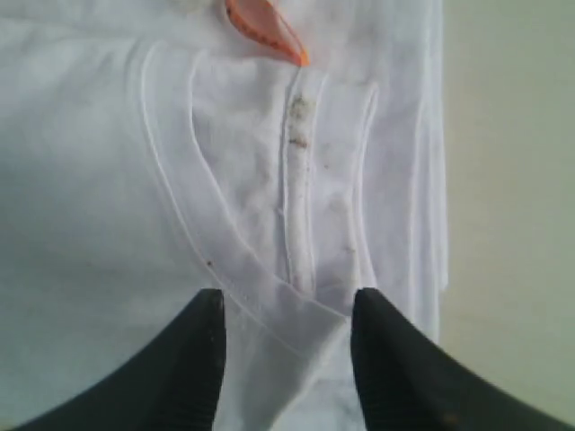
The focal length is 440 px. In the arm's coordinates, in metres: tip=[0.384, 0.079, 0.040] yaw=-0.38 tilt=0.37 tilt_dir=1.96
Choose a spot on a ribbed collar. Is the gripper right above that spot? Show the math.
Ribbed collar: at (296, 180)
Going straight down, the gripper lands at: (326, 269)
Offset right in the image ≈ -0.013 m
Offset up in the image ≈ 0.036 m
Image right, in the arm's axes = (cos(yaw), sin(yaw)) = (cos(-0.38), sin(-0.38)) = (0.929, -0.371)
Image up, in the arm's axes = (-sin(yaw), cos(yaw)) = (0.371, 0.929)
Move = offset right × image right + offset up × image up = -0.013 × (0.929, -0.371) + 0.036 × (0.371, 0.929) = (0.001, 0.038) m
Target = tip + move = (0.384, 0.079) + (0.001, 0.038) = (0.385, 0.117) m
Distance to move = √(0.001² + 0.038²) = 0.038 m
Lined up (within 0.02 m)? 0.038 ≥ 0.02, so no
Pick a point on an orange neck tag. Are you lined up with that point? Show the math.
Orange neck tag: at (262, 27)
Going straight down, the gripper lands at: (326, 269)
Offset right in the image ≈ -0.032 m
Offset up in the image ≈ 0.100 m
Image right, in the arm's axes = (cos(yaw), sin(yaw)) = (cos(-0.38), sin(-0.38)) = (0.929, -0.371)
Image up, in the arm's axes = (-sin(yaw), cos(yaw)) = (0.371, 0.929)
Move = offset right × image right + offset up × image up = -0.032 × (0.929, -0.371) + 0.100 × (0.371, 0.929) = (0.007, 0.105) m
Target = tip + move = (0.384, 0.079) + (0.007, 0.105) = (0.391, 0.184) m
Distance to move = √(0.007² + 0.105²) = 0.105 m
Lined up (within 0.02 m)? 0.105 ≥ 0.02, so no
